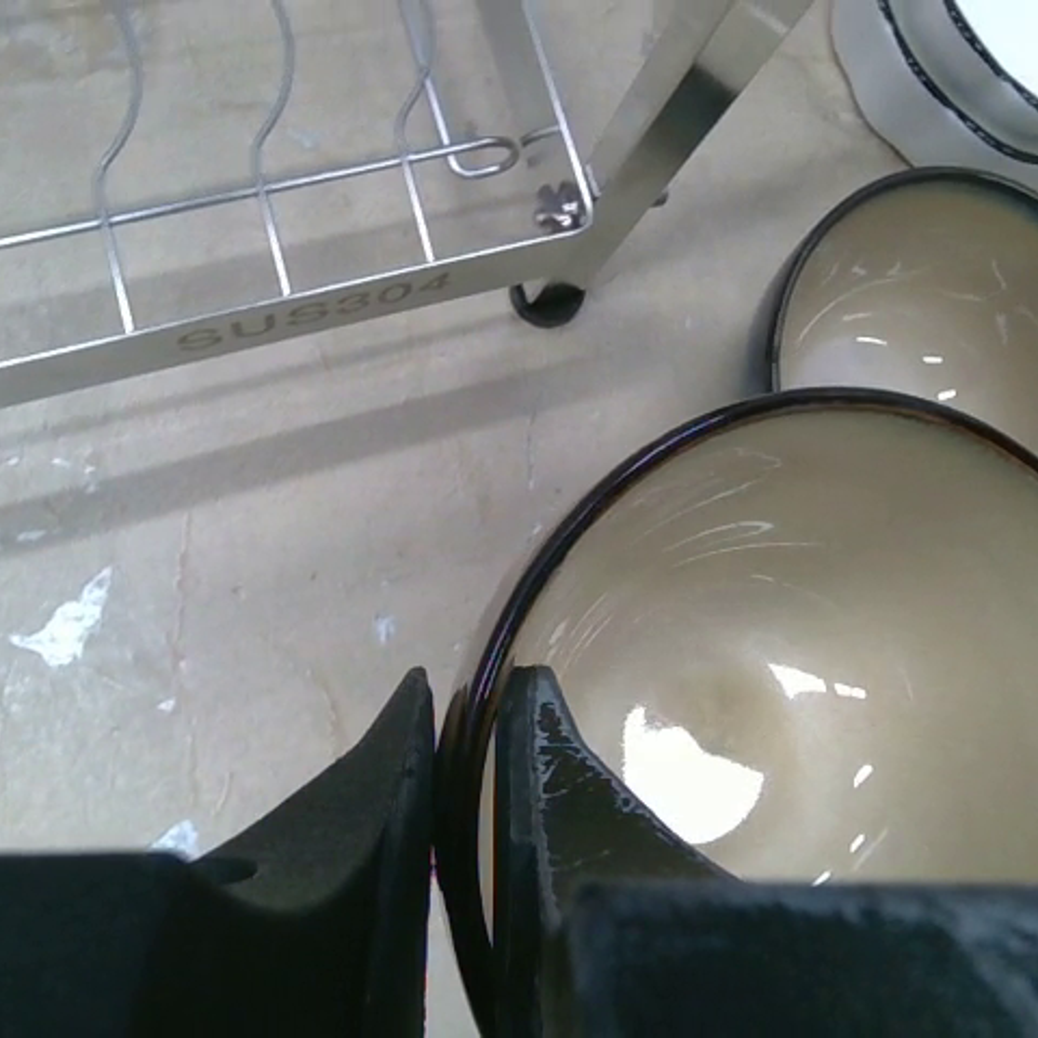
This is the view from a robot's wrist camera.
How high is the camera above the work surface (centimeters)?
28.1 cm
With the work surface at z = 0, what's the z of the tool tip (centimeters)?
13.3 cm
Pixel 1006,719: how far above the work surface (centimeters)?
12.7 cm
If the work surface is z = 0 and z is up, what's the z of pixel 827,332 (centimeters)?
1.6 cm
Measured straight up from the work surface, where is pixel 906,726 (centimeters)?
11.3 cm
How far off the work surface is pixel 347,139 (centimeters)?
0.0 cm
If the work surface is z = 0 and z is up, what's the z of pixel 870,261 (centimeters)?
2.3 cm
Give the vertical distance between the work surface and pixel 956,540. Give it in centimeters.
13.7 cm
